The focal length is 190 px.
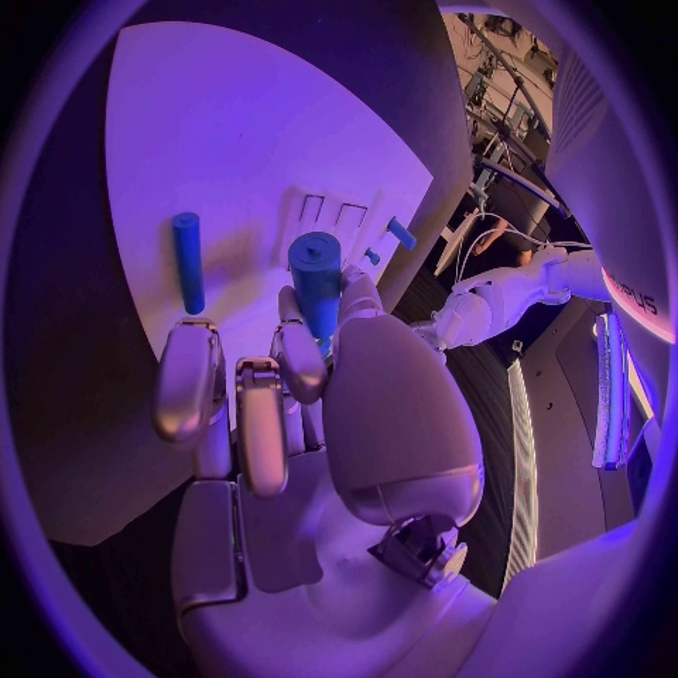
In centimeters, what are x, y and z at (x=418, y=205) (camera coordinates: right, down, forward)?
(15.5, -19.4, 29.7)

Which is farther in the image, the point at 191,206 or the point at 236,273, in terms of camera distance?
the point at 236,273

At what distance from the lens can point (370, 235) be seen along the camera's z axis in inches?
9.36

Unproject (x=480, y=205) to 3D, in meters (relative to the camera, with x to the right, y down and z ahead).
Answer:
(0.998, -0.721, 0.942)

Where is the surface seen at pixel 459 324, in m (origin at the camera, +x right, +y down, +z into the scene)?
(0.237, -0.021, 0.312)

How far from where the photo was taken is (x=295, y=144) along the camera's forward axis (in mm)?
95

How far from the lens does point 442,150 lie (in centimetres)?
22.3

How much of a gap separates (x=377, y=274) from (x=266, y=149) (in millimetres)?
306

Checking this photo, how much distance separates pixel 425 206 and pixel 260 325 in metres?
0.361

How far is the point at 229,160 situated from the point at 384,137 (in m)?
0.142

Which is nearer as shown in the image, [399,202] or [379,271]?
[399,202]

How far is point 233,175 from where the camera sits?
0.083 meters

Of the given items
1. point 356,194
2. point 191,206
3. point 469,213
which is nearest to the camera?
point 191,206

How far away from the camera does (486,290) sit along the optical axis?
1.005ft

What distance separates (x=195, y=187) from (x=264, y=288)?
0.318 feet

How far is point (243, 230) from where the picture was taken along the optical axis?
11.1 centimetres

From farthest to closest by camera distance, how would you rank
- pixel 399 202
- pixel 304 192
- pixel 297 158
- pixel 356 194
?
1. pixel 399 202
2. pixel 356 194
3. pixel 304 192
4. pixel 297 158

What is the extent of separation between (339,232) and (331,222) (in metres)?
0.016

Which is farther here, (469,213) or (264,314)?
(469,213)

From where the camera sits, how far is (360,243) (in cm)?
23.2

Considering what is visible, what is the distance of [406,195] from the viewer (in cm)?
23.7

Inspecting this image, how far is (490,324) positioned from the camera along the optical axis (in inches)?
11.79

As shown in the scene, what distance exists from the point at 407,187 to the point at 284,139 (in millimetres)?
204
